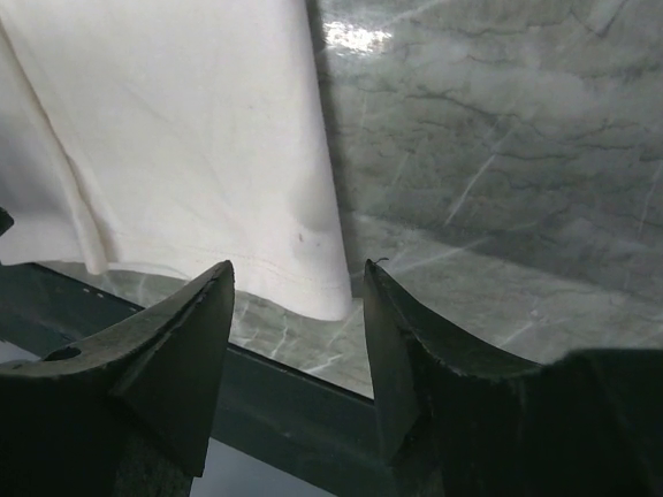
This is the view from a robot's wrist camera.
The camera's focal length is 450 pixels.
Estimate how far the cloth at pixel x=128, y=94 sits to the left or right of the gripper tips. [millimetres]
71 mm left.
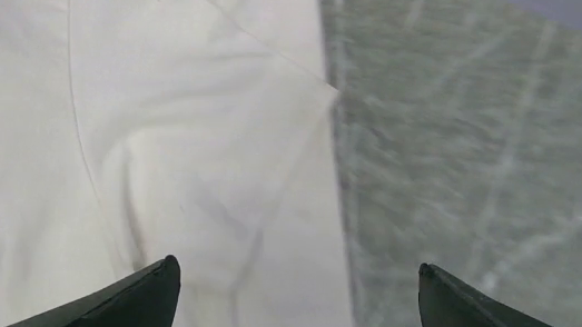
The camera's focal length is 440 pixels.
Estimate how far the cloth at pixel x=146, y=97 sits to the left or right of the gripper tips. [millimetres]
108 mm left.
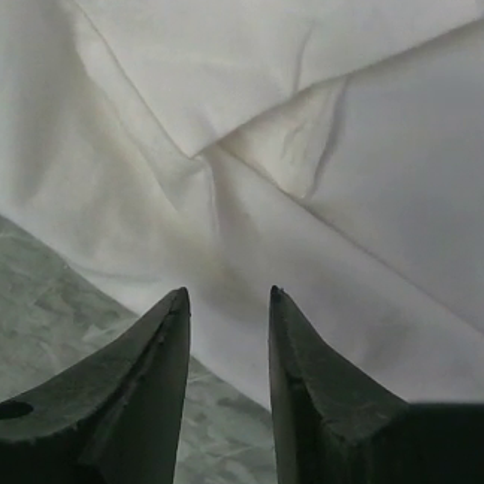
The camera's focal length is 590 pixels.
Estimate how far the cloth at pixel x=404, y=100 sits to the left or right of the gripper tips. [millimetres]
46 mm right.
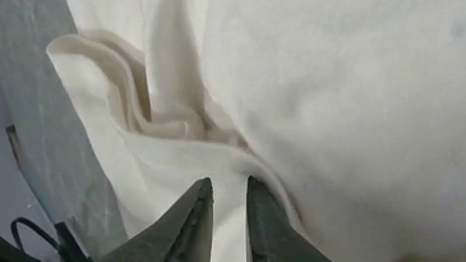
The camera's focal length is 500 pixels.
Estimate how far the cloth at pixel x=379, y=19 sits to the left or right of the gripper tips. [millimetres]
34 mm right.
